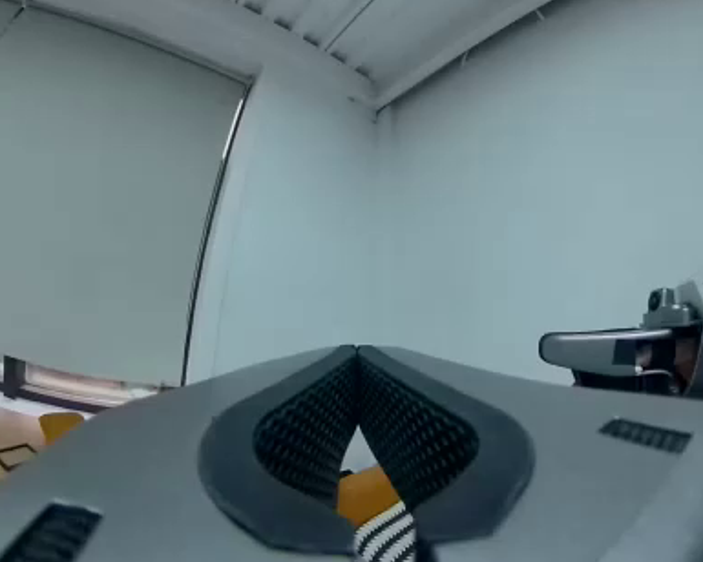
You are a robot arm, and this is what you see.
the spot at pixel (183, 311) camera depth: 1.37 metres
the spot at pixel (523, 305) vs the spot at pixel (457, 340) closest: the spot at pixel (523, 305)
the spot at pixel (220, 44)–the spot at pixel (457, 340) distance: 2.30 metres
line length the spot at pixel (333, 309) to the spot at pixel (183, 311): 0.83 metres
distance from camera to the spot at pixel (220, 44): 1.27 metres
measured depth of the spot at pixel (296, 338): 1.55 metres
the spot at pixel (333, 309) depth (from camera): 1.68 metres
